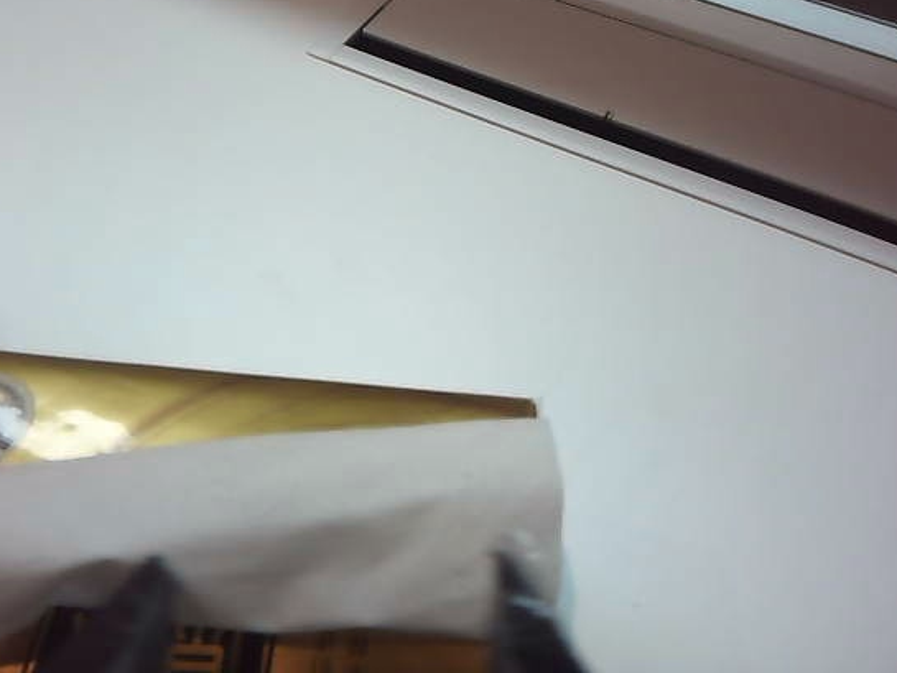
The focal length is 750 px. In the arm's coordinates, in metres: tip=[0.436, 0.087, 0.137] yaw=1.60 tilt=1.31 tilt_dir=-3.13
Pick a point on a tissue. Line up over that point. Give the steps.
Tissue: pixel (223, 515)
Going straight down, the gripper lands at: (331, 621)
Gap right in the picture: about -0.017 m
Gap up in the picture: about 0.009 m
Picture right, in the arm's axes = (cos(yaw), sin(yaw)) = (cos(1.60), sin(1.60)) = (-0.029, 1.000)
Picture up, in the arm's axes = (-sin(yaw), cos(yaw)) = (-1.000, -0.029)
Move = gap right * picture right + gap up * picture up = -0.017 * (-0.029, 1.000) + 0.009 * (-1.000, -0.029) = (-0.009, -0.017) m
New position = tip + move = (0.436, 0.087) + (-0.009, -0.017) = (0.427, 0.070) m
Length of the move = sqrt((-0.009)^2 + (-0.017)^2) = 0.019 m
Lined up before moving (within 0.02 m)? 0.019 < 0.02, so yes
